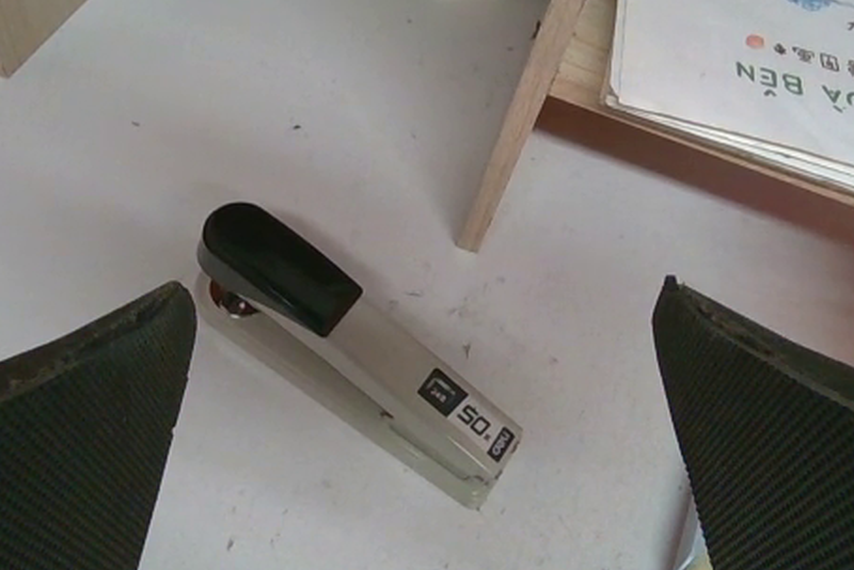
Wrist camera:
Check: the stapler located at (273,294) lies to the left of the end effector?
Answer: yes
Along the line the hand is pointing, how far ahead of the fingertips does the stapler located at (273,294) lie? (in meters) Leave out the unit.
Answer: 0.069
